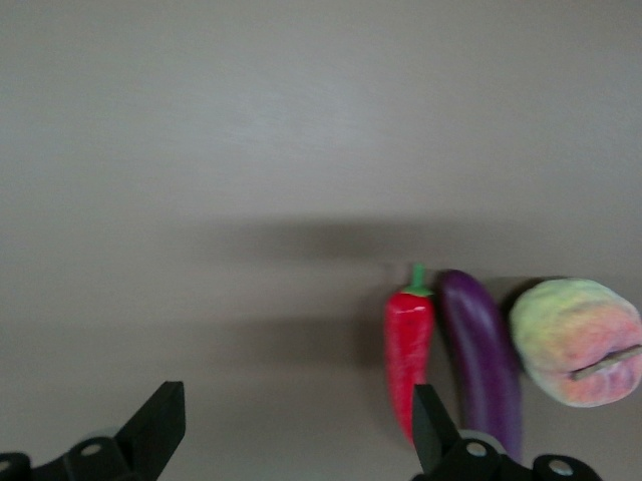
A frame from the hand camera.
> What is the distance between the camera and the surface at (269, 300)?
0.287 m
> If I'm looking through this camera, how far away is the surface at (151, 362)?
0.294 m
> quick check: the surface at (532, 418) or the surface at (189, 35) closer to cam?
the surface at (189, 35)
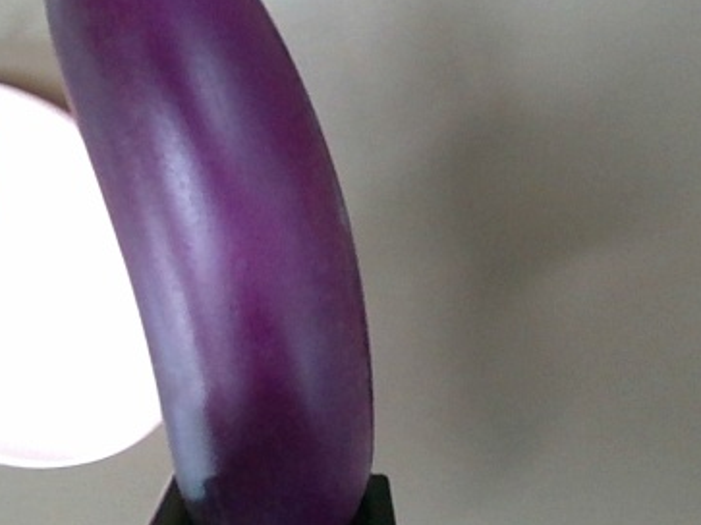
> What is the distance between the camera and the surface at (605, 377)?
0.336 m
> If I'm looking through this camera, how far away is the surface at (379, 412)?
0.364 m
